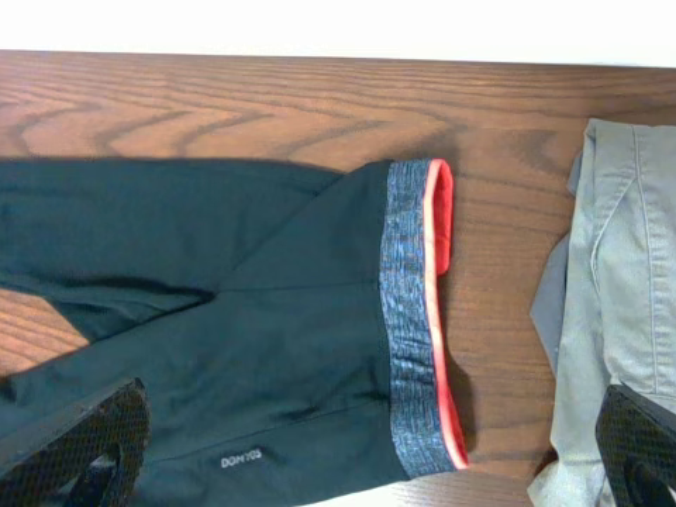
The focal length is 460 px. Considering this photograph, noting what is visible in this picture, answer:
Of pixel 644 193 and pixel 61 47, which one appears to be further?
pixel 61 47

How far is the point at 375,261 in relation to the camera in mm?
380

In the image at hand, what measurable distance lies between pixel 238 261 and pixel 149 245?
96mm

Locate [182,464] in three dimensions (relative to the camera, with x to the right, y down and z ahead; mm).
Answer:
(-134, 183, 407)

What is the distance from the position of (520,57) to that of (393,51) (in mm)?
115

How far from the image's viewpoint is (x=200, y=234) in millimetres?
450

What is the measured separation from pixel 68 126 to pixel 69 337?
0.743 feet

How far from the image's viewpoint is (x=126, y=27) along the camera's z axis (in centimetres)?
46.5

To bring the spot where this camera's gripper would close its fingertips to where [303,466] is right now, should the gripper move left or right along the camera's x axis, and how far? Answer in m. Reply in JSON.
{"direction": "left", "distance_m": 0.034}

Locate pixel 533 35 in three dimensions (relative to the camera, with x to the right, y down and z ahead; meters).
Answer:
(0.161, -0.180, 0.363)

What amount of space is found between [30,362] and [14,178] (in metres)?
0.20

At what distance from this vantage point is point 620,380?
0.30 metres

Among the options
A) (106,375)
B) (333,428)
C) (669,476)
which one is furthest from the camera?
(106,375)

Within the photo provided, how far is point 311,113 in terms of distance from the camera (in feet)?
1.45

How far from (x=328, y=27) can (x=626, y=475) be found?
0.41 meters

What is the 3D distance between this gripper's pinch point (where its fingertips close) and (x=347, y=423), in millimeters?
284

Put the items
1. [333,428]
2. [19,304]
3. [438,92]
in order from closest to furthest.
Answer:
[333,428], [438,92], [19,304]

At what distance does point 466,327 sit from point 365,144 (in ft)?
0.62

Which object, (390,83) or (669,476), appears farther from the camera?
(390,83)

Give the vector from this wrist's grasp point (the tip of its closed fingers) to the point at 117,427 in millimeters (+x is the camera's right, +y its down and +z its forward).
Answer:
(-48, -2, -7)

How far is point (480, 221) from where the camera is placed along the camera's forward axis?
384 mm

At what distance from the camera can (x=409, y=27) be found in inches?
15.11

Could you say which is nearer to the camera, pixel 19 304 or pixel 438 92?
pixel 438 92

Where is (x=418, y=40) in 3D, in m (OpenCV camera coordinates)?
(0.072, -0.189, 0.398)

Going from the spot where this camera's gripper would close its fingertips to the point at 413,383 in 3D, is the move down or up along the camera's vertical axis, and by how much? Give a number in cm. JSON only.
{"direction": "down", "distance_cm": 6.8}

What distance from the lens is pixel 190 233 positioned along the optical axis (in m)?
0.45

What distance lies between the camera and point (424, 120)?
0.41 metres
